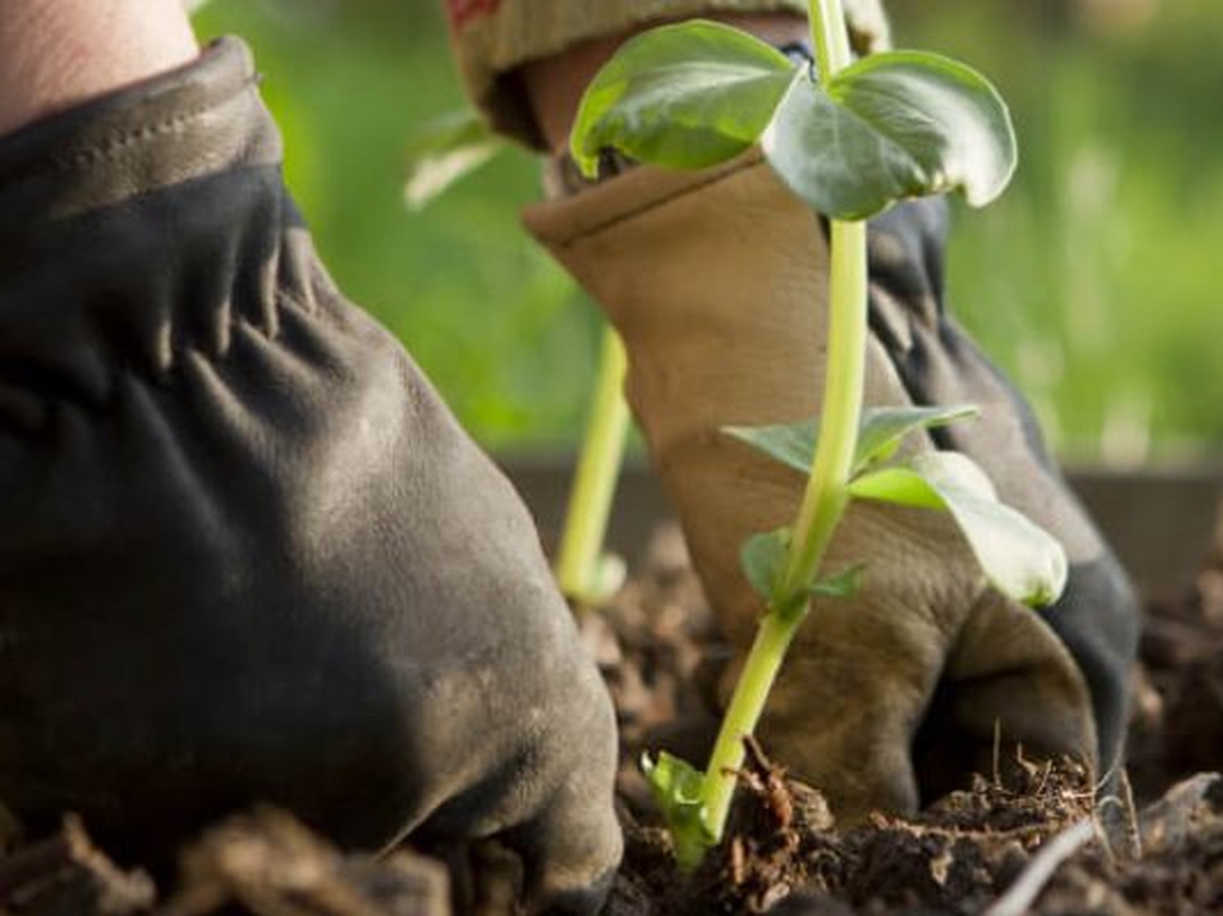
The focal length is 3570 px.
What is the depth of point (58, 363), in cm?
70.4
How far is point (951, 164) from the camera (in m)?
0.715
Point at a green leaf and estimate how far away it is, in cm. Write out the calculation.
Pixel: (893, 136)
Edges: (765, 145), (1013, 125)
Apparent size = sqrt((1013 - 765)^2 + (145 - 125)^2) = 249 px
True size ≈ 5.0 cm
Depth = focal length * true size / apparent size = 3570 * 5.0 / 249 = 71.7 cm
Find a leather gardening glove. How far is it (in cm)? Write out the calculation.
Pixel: (921, 575)
Edges: (641, 171), (1026, 754)
Apparent size = sqrt((1026 - 641)^2 + (754 - 171)^2) = 699 px
True size ≈ 16.9 cm
Depth = focal length * true size / apparent size = 3570 * 16.9 / 699 = 86.3 cm
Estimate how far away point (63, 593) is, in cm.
69.9
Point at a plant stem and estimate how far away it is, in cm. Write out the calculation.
Pixel: (595, 480)
Edges: (574, 602), (616, 331)
Apparent size = sqrt((616 - 574)^2 + (602 - 331)^2) = 274 px
True size ≈ 8.3 cm
Depth = focal length * true size / apparent size = 3570 * 8.3 / 274 = 108.1 cm
